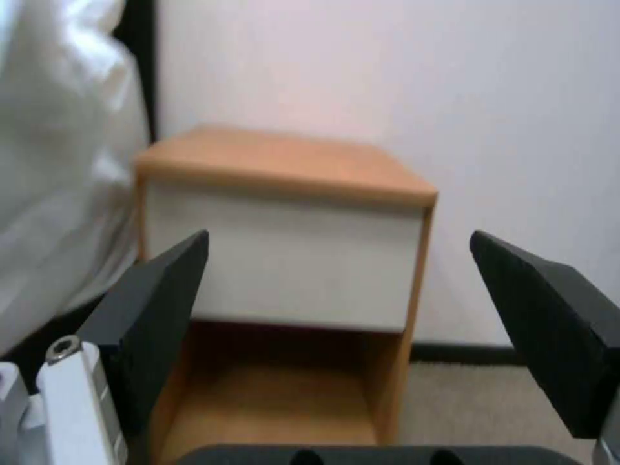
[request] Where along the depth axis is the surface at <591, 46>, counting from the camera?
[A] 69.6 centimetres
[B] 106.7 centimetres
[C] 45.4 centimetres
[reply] A
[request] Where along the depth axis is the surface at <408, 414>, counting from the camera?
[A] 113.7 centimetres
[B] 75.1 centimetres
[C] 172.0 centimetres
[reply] B
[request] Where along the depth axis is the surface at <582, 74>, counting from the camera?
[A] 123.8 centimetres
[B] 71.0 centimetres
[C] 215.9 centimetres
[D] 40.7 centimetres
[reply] B
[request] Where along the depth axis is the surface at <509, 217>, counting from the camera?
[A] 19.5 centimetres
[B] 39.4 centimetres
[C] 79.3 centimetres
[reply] C
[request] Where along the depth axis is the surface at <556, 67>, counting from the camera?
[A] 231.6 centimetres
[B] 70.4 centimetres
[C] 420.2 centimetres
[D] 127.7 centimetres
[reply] B
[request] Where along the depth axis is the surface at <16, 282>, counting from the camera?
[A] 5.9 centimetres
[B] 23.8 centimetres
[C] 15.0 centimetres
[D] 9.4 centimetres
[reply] B
